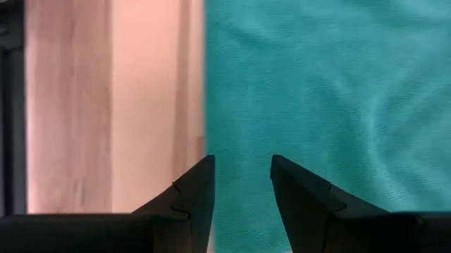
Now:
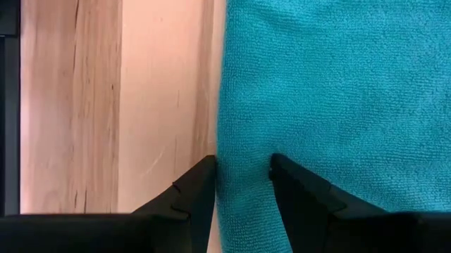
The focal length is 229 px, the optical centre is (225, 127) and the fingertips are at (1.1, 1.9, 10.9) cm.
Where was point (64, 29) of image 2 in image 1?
[62, 39]
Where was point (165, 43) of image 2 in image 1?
[149, 51]
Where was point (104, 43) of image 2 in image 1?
[98, 52]
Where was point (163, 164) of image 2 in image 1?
[150, 157]
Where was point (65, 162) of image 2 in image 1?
[65, 156]
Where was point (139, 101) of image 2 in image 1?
[128, 102]
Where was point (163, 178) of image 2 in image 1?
[150, 168]
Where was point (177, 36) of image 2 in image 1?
[160, 44]
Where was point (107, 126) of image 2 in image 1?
[101, 124]
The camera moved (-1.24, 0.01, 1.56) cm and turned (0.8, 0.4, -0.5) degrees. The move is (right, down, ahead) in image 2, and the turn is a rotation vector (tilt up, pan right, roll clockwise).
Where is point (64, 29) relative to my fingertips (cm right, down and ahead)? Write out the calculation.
Same point in image 1: (62, 39)
Lens distortion: small
Without the rotation = (62, 39) rotated by (-0.8, -0.4, 0.5) degrees = (61, 41)
Shift in y = 41 - 29 = 12 px
Pixels from centre = 41 - 127 = -86 px
Depth = (focal length * move down - pixels from centre * move ahead) / shift = (229 * 0.01 - (-86) * 1.56) / 12 = (2.29 - (-134.16)) / 12 = 136.45 / 12 = 11.4 cm
Right of the camera: about -8.2 cm
Down from the camera: about -4.9 cm
From the fingertips = (right, down, depth) - fingertips = (-8.2, -4.9, 11.4) - (1.1, 1.9, 10.9) = (-9.3, -6.8, 0.5) cm
Between the fingers? no
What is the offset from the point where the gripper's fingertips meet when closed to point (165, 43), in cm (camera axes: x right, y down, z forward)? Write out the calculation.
Same point in image 1: (149, 51)
Lens distortion: small
Without the rotation = (149, 51) rotated by (-0.8, -0.4, 0.5) degrees = (148, 54)
Shift in x = 148 - 165 = -17 px
Pixels from centre = 148 - 225 = -77 px
Depth = (focal length * move right - pixels from centre * move ahead) / shift = (229 * (-1.24) - (-77) * 1.56) / (-17) = (-283.96 - (-120.12)) / (-17) = -163.84 / (-17) = 9.6 cm
Right of the camera = (x - centre x) * depth / focal length = (165 - 225) * 9.6 / 229 = -2.5 cm
Down from the camera = (y - centre y) * depth / focal length = (43 - 127) * 9.6 / 229 = -3.5 cm
From the fingertips = (right, down, depth) - fingertips = (-2.5, -3.5, 9.6) - (1.1, 1.9, 10.9) = (-3.6, -5.4, -1.3) cm
Between the fingers? no
